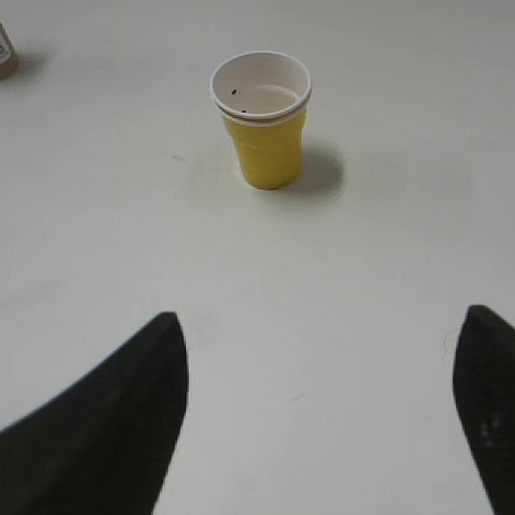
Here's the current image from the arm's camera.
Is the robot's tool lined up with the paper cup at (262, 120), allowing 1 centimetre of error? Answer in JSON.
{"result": false}
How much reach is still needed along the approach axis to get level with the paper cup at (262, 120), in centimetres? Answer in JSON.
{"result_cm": 25.7}
